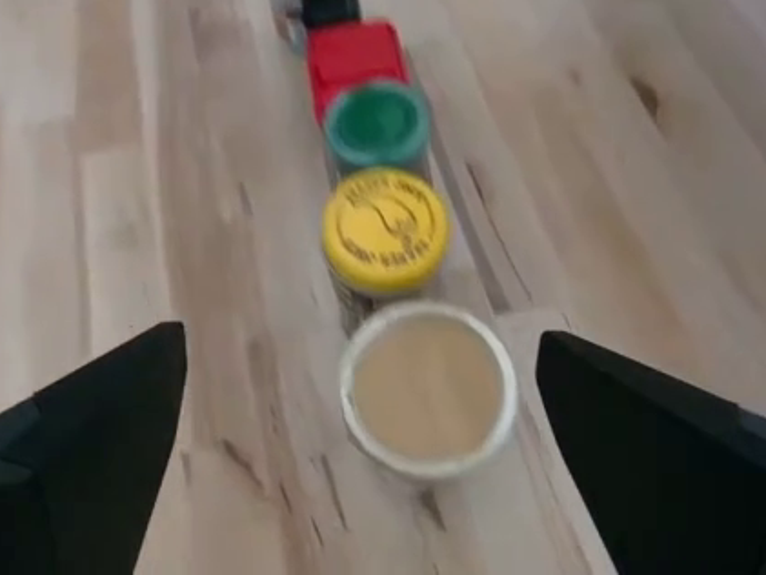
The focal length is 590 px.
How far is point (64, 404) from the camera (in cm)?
7.1
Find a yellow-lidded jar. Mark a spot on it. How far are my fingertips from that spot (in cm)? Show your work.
Where the fingertips would meet: pixel (367, 352), depth ≈ 10.9 cm
Yellow-lidded jar: pixel (386, 217), depth ≈ 22.3 cm
Forward = object depth − fingertip depth = 22.3 − 10.9 = 11.4 cm
Right of the fingertips ≈ 1.8 cm
Down from the fingertips ≈ -3.2 cm
Total distance = √(forward² + right² + down²) = √(11.4² + 1.8² + (-3.2)²) = 12.0 cm
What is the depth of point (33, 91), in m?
0.43
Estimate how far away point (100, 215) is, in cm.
37.5
